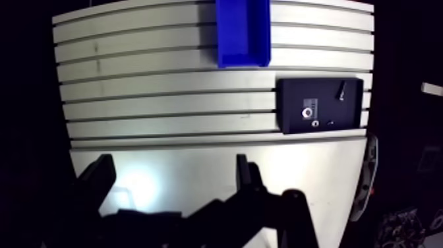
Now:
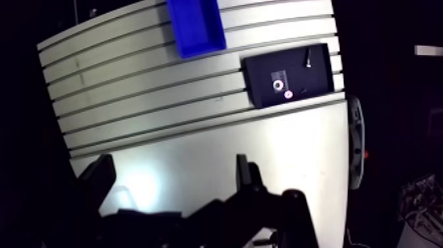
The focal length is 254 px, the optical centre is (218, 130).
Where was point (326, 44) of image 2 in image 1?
[362, 80]
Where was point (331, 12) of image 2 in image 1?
[372, 49]
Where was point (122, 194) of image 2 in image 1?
[123, 196]
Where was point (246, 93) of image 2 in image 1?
[274, 115]
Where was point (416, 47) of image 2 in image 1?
[424, 84]
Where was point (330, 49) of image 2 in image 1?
[364, 85]
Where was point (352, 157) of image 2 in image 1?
[358, 192]
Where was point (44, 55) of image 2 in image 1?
[59, 30]
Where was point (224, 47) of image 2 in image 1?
[266, 64]
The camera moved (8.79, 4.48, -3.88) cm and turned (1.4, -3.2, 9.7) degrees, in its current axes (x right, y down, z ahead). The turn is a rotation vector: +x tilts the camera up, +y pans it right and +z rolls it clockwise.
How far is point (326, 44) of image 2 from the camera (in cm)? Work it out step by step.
Match in image 1: (362, 80)
Lens distortion: too large to triangulate
Depth ≈ 54.9 cm
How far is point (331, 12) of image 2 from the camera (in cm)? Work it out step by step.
Match in image 1: (372, 49)
Lens distortion: too large to triangulate
Depth ≈ 54.8 cm
